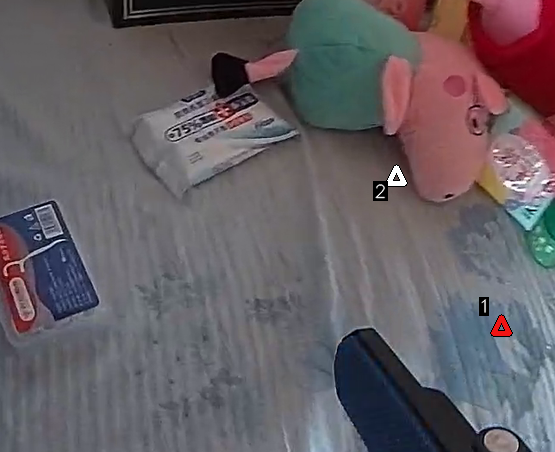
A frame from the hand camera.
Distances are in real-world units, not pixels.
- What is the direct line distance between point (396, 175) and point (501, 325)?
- Approx. 14.0 centimetres
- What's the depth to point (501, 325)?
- Approx. 35.6 centimetres
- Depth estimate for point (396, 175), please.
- Approx. 40.8 centimetres
